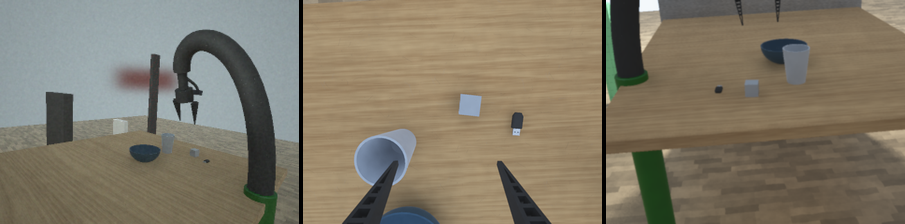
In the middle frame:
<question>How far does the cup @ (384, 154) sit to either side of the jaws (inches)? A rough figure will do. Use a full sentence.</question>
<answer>I need to move sideways to line up with the cup @ (384, 154), and the move is 4in to the left.</answer>
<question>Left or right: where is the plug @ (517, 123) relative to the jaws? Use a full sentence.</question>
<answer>Relative to the gripper, the plug @ (517, 123) is on the right.</answer>
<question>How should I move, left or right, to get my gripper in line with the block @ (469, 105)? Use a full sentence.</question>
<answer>Relative to the gripper, the block @ (469, 105) is on the right.</answer>
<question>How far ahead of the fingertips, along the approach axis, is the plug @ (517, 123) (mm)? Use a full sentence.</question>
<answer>For the fingertips to be even with the plug @ (517, 123), the arm must advance 141mm.</answer>
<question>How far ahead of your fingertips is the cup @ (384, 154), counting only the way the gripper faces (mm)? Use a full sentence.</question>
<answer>Along the tool axis, the cup @ (384, 154) sits beyond the tool tip by 112mm.</answer>
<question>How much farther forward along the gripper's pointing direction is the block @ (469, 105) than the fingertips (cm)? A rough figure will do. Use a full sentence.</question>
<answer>To be level with the block @ (469, 105), the gripper must still advance 13cm.</answer>
